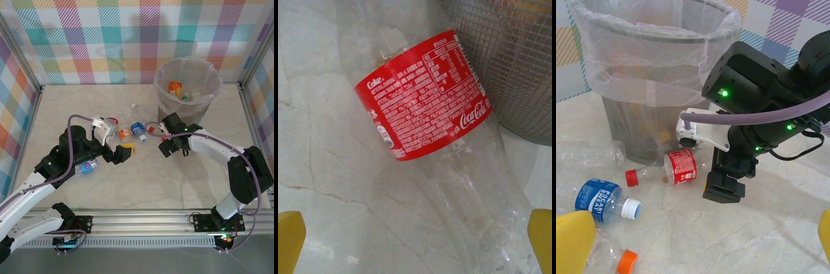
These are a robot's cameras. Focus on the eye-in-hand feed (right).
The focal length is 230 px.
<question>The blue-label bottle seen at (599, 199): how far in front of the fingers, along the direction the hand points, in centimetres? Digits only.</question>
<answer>19.5</answer>
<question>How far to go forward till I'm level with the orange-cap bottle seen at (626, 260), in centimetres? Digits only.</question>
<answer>13.0</answer>
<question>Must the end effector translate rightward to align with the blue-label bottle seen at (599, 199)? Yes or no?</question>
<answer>no</answer>
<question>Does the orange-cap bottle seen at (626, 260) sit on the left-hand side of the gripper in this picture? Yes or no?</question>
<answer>yes</answer>
